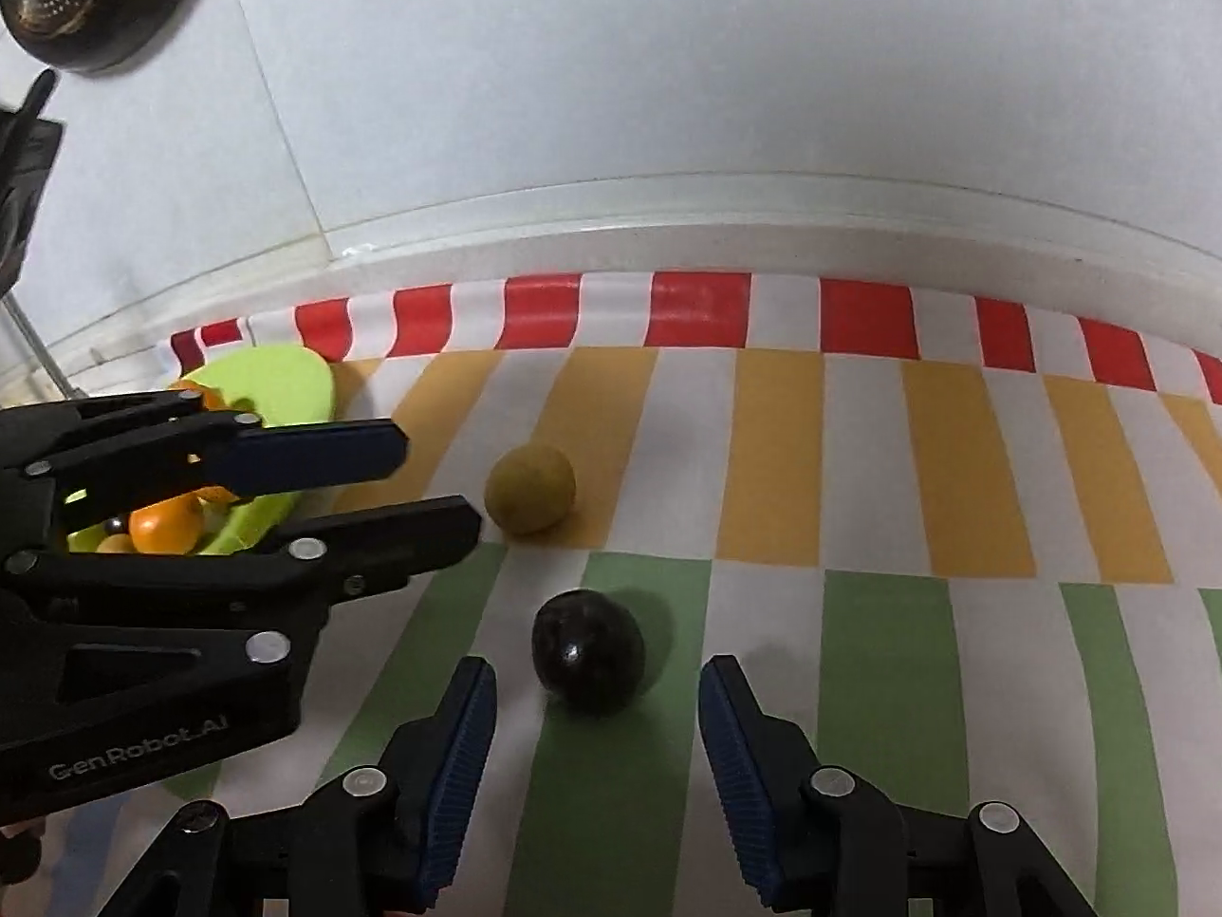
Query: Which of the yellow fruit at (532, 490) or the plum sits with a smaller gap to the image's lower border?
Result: the plum
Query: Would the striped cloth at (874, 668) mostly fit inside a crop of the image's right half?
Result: yes
